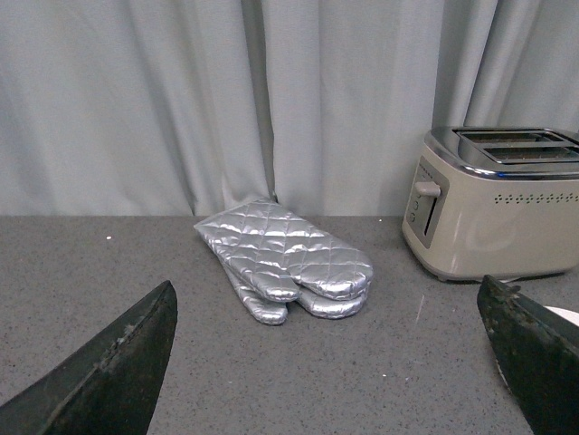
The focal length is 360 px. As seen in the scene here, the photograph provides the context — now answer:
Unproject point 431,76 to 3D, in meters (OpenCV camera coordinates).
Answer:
(0.213, -0.218, 0.534)

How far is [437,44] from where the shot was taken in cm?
50.9

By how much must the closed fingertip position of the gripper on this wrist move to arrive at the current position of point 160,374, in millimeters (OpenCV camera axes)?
(-42, 19, -14)

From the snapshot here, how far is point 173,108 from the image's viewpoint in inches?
22.46

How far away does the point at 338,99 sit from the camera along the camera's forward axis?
0.565m

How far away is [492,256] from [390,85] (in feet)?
0.945

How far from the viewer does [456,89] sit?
1.834 feet

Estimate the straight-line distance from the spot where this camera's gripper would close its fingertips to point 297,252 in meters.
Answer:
0.430

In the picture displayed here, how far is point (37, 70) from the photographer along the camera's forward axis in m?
0.527

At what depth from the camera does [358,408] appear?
1.192 ft

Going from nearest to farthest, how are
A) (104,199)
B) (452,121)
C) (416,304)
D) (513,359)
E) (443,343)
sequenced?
(513,359) < (443,343) < (416,304) < (452,121) < (104,199)

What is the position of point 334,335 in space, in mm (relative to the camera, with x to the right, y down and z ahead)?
(55, 139, 444)

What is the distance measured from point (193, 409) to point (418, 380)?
24.0cm

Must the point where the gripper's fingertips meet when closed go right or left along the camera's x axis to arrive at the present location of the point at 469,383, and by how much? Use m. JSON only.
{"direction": "right", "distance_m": 0.185}

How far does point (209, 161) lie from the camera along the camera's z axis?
633 mm

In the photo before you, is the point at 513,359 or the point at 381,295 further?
the point at 381,295

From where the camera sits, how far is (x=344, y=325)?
0.457 meters

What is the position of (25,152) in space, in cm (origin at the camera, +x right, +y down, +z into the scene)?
(-44.1, -11.7, 59.9)

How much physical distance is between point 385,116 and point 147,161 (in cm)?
40.3

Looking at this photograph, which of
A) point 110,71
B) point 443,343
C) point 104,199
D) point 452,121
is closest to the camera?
point 443,343

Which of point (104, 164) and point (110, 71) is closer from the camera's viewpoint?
point (110, 71)

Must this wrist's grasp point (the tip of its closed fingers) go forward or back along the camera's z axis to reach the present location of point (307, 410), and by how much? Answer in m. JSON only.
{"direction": "forward", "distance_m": 0.259}

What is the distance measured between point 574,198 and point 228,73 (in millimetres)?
486

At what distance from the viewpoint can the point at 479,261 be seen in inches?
19.51

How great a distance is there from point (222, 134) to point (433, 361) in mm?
440

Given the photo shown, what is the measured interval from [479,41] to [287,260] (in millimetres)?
420

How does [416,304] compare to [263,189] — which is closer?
[416,304]
